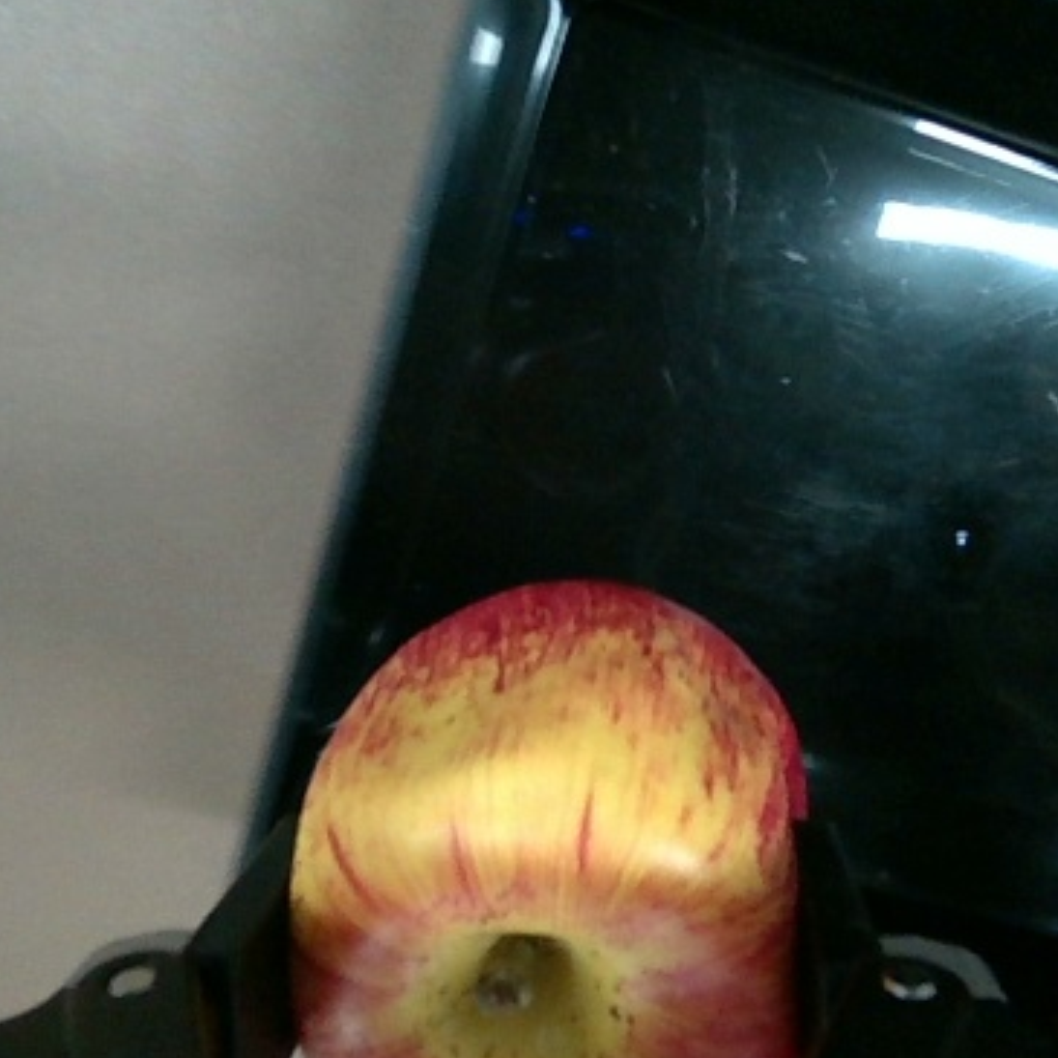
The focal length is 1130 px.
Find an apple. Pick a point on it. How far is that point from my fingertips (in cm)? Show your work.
Where the fingertips would meet: pixel (556, 906), depth ≈ 16.4 cm
Apple: pixel (552, 871), depth ≈ 12.1 cm
Ahead = object depth - fingertip depth = 12.1 - 16.4 = -4.3 cm
Right of the fingertips ≈ 0.2 cm
Down from the fingertips ≈ -2.0 cm
Distance = sqrt(ahead^2 + right^2 + down^2) = sqrt((-4.3)^2 + 0.2^2 + (-2.0)^2) = 4.7 cm
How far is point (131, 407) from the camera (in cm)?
30.7
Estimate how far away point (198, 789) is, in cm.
33.4
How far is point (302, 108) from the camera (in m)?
0.290
